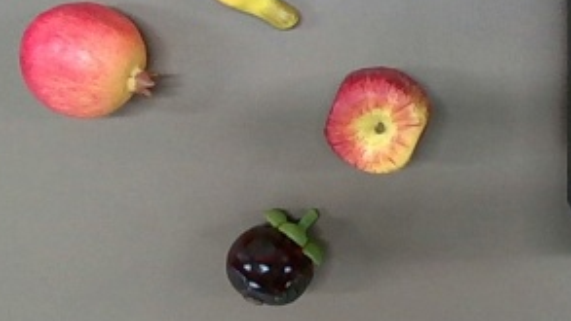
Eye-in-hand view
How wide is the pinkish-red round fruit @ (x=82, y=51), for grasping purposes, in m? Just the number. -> 0.078
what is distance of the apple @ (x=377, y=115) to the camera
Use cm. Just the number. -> 48.1
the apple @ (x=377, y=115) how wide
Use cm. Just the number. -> 6.0
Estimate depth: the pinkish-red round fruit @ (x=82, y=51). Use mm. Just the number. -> 474
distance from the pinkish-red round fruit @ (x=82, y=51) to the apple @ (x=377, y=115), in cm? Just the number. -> 19.0
